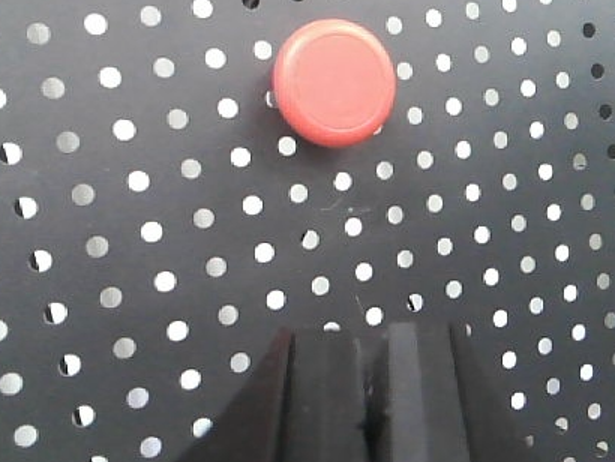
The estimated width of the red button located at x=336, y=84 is 4.1 cm.
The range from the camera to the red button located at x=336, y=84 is 23.2 cm.
